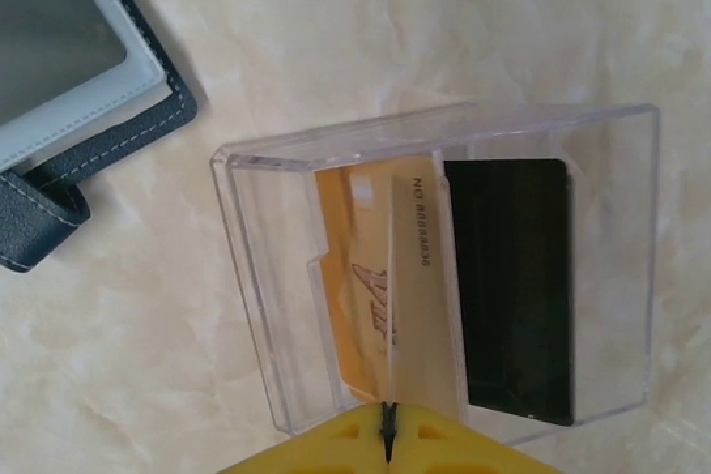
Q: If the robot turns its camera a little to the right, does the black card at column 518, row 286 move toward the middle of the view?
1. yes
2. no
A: 1.
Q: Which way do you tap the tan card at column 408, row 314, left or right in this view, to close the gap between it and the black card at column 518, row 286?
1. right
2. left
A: 1.
